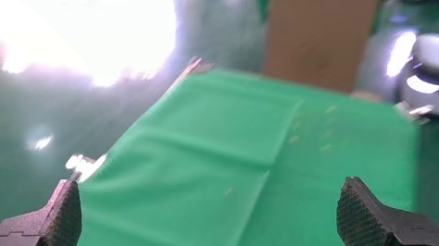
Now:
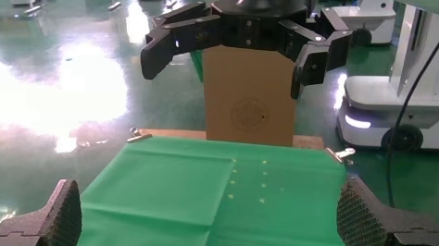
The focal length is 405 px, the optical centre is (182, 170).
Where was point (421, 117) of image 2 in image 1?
out of view
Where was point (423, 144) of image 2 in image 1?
out of view
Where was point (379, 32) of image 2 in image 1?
out of view
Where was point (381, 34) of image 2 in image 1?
out of view
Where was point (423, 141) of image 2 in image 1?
out of view
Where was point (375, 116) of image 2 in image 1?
out of view
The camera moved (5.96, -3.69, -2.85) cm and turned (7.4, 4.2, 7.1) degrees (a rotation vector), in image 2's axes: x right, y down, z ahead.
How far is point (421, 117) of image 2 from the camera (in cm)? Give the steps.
Match in image 1: out of view, so can't triangulate
Depth ≈ 206.4 cm
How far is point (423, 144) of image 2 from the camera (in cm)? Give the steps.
Match in image 1: out of view, so can't triangulate
Depth ≈ 214.8 cm
